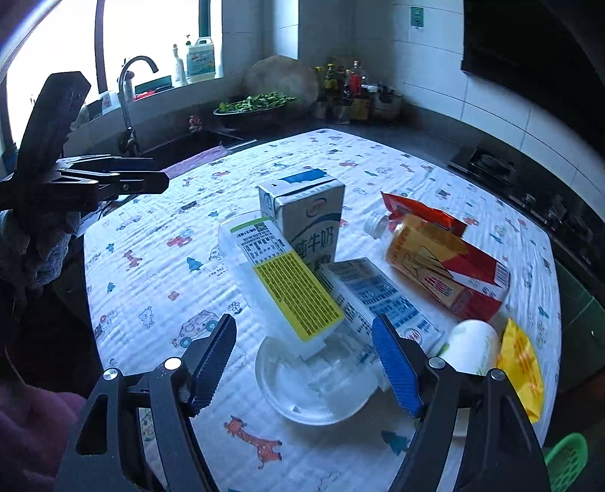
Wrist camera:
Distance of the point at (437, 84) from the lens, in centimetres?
about 72.7 cm
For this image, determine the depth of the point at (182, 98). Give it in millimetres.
about 736 mm
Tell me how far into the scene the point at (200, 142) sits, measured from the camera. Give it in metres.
about 0.691 m
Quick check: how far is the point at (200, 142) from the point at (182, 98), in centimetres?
about 32.5 cm
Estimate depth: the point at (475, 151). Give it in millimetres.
about 597 mm
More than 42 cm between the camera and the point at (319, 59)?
yes
